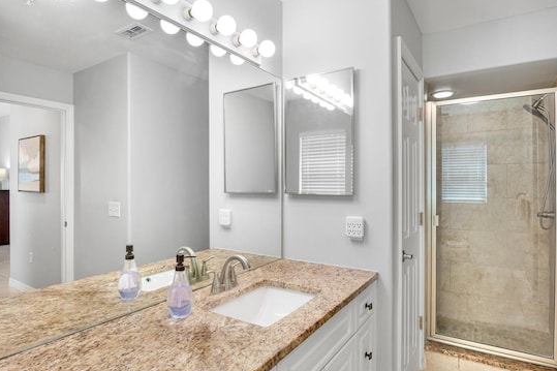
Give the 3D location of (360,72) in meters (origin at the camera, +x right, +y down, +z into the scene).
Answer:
(0.45, -0.62, 1.83)

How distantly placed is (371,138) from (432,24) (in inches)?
49.3

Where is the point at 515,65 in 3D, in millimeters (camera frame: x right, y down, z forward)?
(1635, -828, 2322)

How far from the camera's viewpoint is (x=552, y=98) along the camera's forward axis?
249 cm

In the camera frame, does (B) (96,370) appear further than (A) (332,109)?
No

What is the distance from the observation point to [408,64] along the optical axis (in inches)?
80.0

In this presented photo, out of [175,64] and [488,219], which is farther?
[488,219]

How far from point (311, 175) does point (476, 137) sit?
1.70m

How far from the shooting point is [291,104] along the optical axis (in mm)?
2014

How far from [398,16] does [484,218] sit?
1832 millimetres

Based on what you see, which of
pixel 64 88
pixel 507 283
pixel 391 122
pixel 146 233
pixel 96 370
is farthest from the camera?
pixel 507 283

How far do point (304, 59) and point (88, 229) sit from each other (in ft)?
4.94

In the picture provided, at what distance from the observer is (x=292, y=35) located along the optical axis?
2.06 m

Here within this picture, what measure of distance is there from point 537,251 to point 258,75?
99.1 inches

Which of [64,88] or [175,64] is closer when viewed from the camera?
[64,88]

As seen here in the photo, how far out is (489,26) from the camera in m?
2.38

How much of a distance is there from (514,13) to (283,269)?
230 centimetres

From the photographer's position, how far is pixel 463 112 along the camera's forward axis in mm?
2813

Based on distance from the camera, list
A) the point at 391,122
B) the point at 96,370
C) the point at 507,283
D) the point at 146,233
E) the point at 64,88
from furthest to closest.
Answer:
the point at 507,283 → the point at 391,122 → the point at 146,233 → the point at 64,88 → the point at 96,370

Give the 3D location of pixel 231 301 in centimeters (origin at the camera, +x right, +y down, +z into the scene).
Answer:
(-20, 50, 144)

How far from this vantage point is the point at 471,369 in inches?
97.8

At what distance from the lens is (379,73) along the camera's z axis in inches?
69.8

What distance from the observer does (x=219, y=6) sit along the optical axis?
5.36ft
